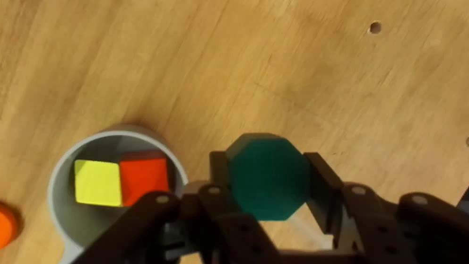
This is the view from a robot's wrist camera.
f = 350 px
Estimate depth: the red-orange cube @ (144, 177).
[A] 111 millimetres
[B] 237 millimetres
[B]
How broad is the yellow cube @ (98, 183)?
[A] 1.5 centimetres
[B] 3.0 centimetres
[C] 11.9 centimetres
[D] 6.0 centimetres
[B]
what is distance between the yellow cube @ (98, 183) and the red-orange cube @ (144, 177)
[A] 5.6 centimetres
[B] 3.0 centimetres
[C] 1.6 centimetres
[B]
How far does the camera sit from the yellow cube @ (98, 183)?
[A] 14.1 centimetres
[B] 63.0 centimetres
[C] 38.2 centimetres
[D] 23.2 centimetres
[D]
